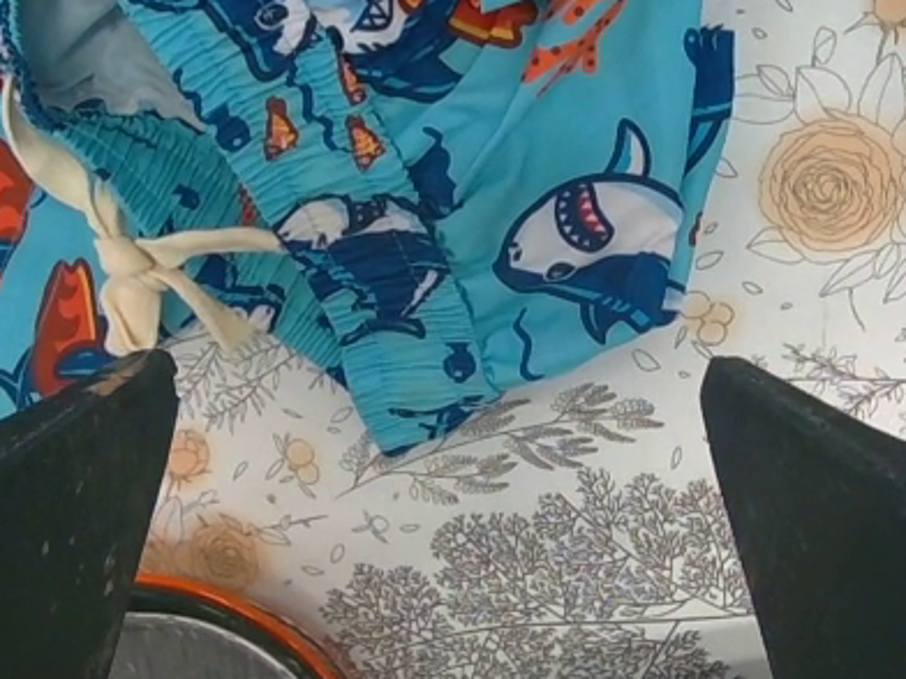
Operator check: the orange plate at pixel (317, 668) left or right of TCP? left
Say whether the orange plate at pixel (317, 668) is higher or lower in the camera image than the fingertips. In the camera image, the orange plate at pixel (317, 668) appears lower than the fingertips.
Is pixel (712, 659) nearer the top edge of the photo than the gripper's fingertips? No.
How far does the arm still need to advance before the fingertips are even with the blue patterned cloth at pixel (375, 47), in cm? About 11.4cm.
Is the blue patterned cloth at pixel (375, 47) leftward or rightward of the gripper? From what I can see, left.
